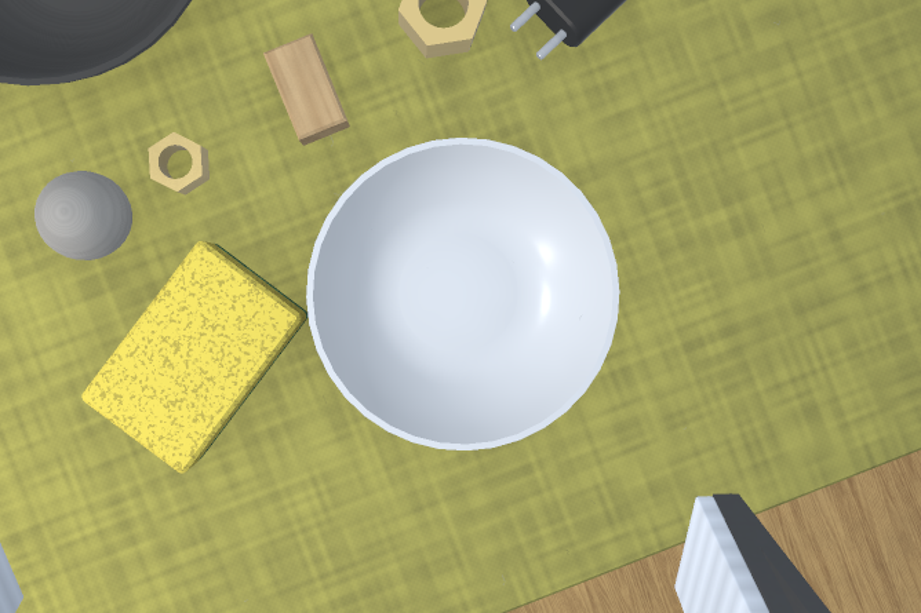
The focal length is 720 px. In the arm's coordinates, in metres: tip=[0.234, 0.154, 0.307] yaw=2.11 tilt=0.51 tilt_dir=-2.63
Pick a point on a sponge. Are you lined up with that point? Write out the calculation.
Sponge: at (195, 356)
Where the gripper would land: (393, 346)
Offset right in the image ~ -0.093 m
Offset up in the image ~ 0.000 m
Image right, in the arm's axes = (cos(yaw), sin(yaw)) = (cos(2.11), sin(2.11)) = (-0.513, 0.858)
Image up, in the arm's axes = (-sin(yaw), cos(yaw)) = (-0.858, -0.513)
Move = offset right * image right + offset up * image up = -0.093 * (-0.513, 0.858) + 0.000 * (-0.858, -0.513) = (0.048, -0.080) m
Goal = tip + move = (0.234, 0.154) + (0.048, -0.080) = (0.282, 0.074) m
Distance to move = sqrt(0.048**2 + (-0.080)**2) = 0.093 m
Lined up (within 0.02 m)? 0.093 >= 0.02, so no
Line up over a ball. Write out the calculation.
Ball: at (83, 215)
Where the gripper would land: (393, 346)
Offset right in the image ~ -0.138 m
Offset up in the image ~ 0.067 m
Image right, in the arm's axes = (cos(yaw), sin(yaw)) = (cos(2.11), sin(2.11)) = (-0.513, 0.858)
Image up, in the arm's axes = (-sin(yaw), cos(yaw)) = (-0.858, -0.513)
Move = offset right * image right + offset up * image up = -0.138 * (-0.513, 0.858) + 0.067 * (-0.858, -0.513) = (0.013, -0.153) m
Goal = tip + move = (0.234, 0.154) + (0.013, -0.153) = (0.247, 0.001) m
Distance to move = sqrt(0.013**2 + (-0.153)**2) = 0.154 m
Already lined up (within 0.02 m)? 0.154 >= 0.02, so no
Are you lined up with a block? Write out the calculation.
Block: at (306, 90)
Where the gripper would land: (393, 346)
Offset right in the image ~ -0.038 m
Offset up in the image ~ 0.127 m
Image right, in the arm's axes = (cos(yaw), sin(yaw)) = (cos(2.11), sin(2.11)) = (-0.513, 0.858)
Image up, in the arm's axes = (-sin(yaw), cos(yaw)) = (-0.858, -0.513)
Move = offset right * image right + offset up * image up = -0.038 * (-0.513, 0.858) + 0.127 * (-0.858, -0.513) = (-0.089, -0.098) m
Goal = tip + move = (0.234, 0.154) + (-0.089, -0.098) = (0.145, 0.056) m
Distance to move = sqrt((-0.089)**2 + (-0.098)**2) = 0.132 m
Lined up (within 0.02 m)? 0.132 >= 0.02, so no
